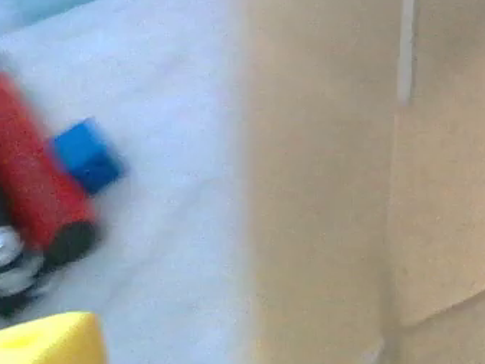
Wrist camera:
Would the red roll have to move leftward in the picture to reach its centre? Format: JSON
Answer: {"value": "no"}
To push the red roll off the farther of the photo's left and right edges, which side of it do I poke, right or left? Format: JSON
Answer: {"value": "left"}
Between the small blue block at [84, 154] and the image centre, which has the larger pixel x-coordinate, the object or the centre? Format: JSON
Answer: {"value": "the centre"}
